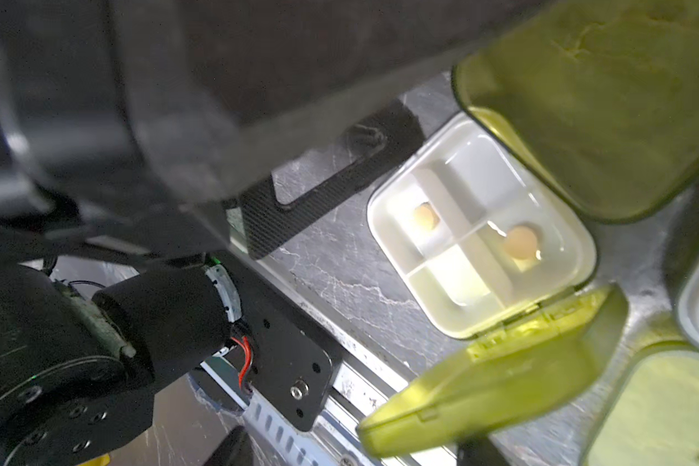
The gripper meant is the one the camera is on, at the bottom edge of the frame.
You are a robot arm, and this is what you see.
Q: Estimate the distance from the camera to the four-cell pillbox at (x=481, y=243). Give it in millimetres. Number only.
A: 137
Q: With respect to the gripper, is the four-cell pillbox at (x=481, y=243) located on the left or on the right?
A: right
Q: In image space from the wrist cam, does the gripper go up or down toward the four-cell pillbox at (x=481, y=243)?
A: up
